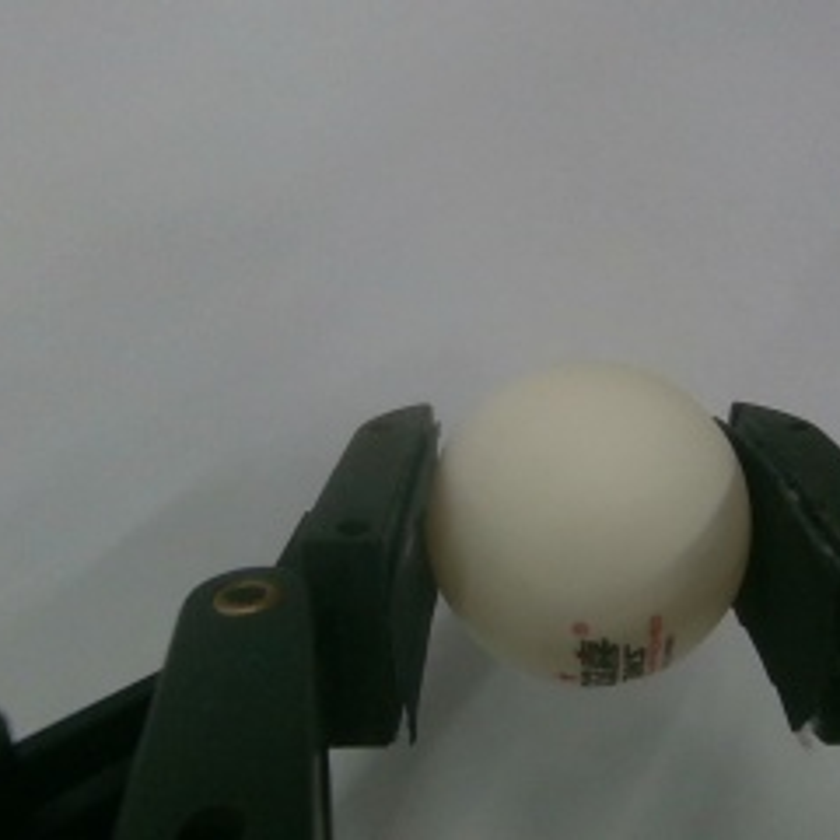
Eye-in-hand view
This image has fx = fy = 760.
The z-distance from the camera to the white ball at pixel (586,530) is 6.7 cm.
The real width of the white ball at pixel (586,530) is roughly 3.3 cm.
